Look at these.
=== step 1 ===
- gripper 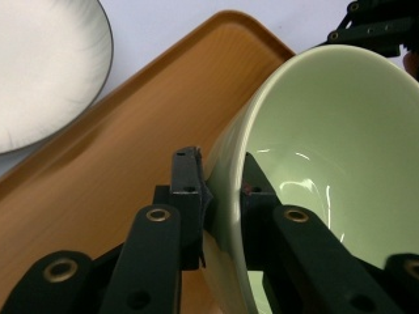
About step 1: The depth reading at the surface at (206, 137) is 23.6 cm.
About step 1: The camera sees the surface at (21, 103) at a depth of 18.8 cm.
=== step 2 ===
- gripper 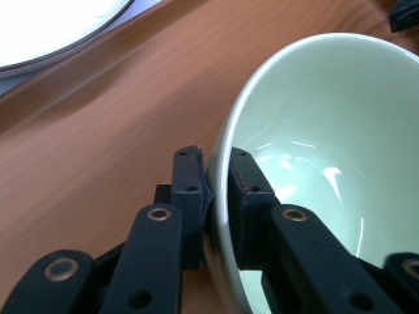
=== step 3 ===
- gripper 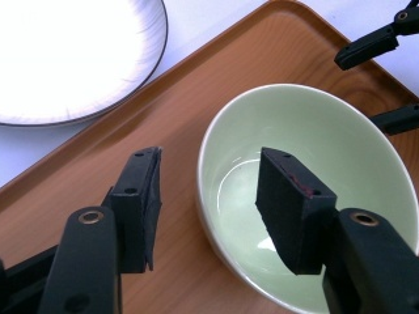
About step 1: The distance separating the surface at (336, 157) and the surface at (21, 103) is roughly 20.2 cm.
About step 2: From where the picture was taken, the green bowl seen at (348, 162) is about 14.4 cm away.
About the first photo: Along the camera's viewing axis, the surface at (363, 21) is 21.6 cm out.
